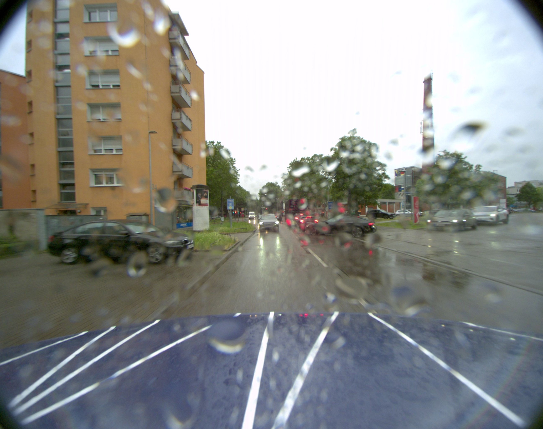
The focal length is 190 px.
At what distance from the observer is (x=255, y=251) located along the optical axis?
28.6 feet

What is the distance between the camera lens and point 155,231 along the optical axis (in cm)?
749

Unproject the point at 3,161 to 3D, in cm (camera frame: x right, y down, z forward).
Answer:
(-2289, -464, 1620)

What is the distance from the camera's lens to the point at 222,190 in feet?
132

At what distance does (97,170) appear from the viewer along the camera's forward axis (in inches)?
647

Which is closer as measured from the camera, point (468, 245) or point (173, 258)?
point (173, 258)

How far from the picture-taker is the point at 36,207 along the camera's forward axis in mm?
17094

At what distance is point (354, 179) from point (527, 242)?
9391 millimetres

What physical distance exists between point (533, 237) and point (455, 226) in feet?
9.49

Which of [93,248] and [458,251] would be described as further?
[458,251]

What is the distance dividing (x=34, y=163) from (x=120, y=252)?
67.7ft

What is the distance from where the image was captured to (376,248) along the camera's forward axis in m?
9.09

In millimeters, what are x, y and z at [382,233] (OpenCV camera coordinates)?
(8135, 1252, 14125)

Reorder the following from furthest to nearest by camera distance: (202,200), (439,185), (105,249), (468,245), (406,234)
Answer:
(439,185), (202,200), (406,234), (468,245), (105,249)

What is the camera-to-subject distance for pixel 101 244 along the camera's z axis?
5.97m

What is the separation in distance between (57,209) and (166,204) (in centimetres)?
832

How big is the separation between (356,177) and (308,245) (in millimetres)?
8832

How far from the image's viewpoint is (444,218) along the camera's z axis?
39.6ft

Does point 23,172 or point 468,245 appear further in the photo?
point 23,172

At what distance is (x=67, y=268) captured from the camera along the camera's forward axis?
236 inches

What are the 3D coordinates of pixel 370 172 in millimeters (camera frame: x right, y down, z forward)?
(7848, -3543, 15319)

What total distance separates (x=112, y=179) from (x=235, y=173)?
29.6 m

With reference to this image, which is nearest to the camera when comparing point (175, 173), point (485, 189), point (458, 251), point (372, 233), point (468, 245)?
point (458, 251)
